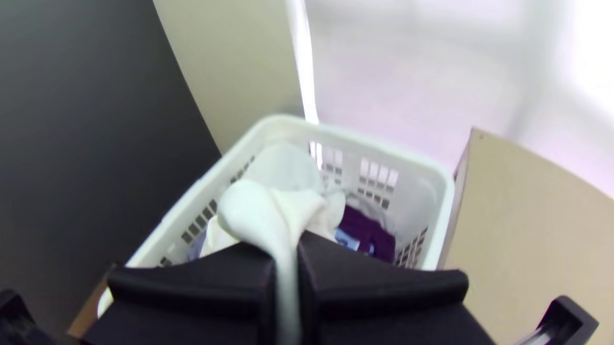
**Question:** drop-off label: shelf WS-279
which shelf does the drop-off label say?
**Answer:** the label says shelf WS-279.

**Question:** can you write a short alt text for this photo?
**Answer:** a robot gripper holds a piece of pale fabric over a white plastic basket with some clothes inside.

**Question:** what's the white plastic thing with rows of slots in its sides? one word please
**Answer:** basket

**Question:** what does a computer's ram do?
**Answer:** temporarily stores data in use

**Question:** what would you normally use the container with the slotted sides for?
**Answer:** holding laundry

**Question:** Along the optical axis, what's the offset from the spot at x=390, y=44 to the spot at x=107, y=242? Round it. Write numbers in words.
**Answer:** Thirteen inches

